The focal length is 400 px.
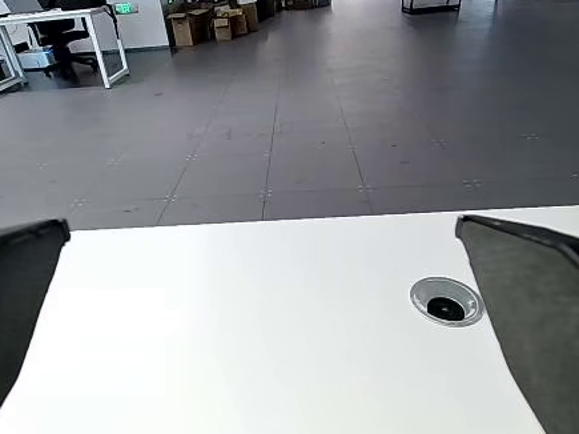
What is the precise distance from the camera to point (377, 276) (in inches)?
16.94

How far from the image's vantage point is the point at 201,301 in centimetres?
42.3

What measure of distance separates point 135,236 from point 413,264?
362 mm

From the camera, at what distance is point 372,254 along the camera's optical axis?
18.19 inches

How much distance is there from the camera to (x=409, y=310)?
15.12 inches

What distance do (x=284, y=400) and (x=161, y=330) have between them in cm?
14.9

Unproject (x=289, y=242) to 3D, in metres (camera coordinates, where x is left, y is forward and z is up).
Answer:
(0.000, 0.497, -0.032)

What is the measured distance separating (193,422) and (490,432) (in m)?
0.214

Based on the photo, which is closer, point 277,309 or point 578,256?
point 578,256

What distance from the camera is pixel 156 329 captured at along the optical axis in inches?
15.64

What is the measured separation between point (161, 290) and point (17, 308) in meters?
0.377

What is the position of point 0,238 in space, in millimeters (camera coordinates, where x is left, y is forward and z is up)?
(55, 77, -4)

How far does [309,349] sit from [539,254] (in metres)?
0.310

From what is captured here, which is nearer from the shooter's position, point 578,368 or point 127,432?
point 578,368

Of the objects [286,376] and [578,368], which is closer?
[578,368]

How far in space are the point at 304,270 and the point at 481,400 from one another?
0.211 metres

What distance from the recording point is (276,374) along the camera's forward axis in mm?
335

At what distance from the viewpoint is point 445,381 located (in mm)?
314

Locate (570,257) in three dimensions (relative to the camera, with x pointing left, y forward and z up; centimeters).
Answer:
(-4.3, 6.1, -0.6)

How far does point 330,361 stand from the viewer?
0.342 metres

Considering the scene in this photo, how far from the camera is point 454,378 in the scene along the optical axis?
316mm
